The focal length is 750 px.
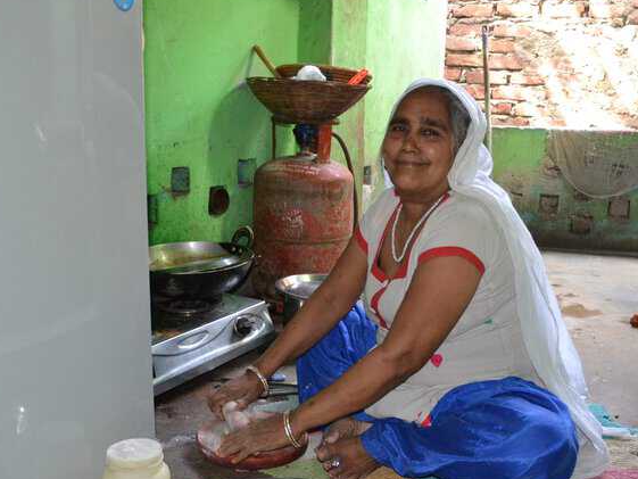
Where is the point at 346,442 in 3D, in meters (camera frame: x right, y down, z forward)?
(0.07, 0.53, 1.94)

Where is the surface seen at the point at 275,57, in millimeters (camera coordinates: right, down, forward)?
(-220, -930, 3893)

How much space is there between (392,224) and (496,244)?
1.01ft

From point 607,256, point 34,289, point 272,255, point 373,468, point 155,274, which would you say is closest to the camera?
point 34,289

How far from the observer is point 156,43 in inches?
119

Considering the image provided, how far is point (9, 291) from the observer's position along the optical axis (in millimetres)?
1501

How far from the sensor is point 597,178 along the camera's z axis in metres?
5.31

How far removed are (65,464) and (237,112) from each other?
2.17 m

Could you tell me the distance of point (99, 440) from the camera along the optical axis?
5.94 ft

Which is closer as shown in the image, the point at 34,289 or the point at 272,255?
the point at 34,289

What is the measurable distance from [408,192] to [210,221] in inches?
68.6

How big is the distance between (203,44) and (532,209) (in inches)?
125

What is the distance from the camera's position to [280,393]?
8.06 feet

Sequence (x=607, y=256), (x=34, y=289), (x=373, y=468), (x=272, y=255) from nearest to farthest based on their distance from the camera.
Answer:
(x=34, y=289)
(x=373, y=468)
(x=272, y=255)
(x=607, y=256)

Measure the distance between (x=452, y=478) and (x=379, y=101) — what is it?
3.68 metres

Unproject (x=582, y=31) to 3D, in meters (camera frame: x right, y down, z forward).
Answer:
(2.02, -1.59, 5.75)

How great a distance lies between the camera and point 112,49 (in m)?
1.71

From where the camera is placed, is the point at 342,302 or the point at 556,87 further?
the point at 556,87

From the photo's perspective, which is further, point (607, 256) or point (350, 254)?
point (607, 256)

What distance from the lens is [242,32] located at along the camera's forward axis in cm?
356

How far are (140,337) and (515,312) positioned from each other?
0.96 m

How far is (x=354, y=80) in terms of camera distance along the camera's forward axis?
11.4 ft

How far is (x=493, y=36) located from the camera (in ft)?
19.7
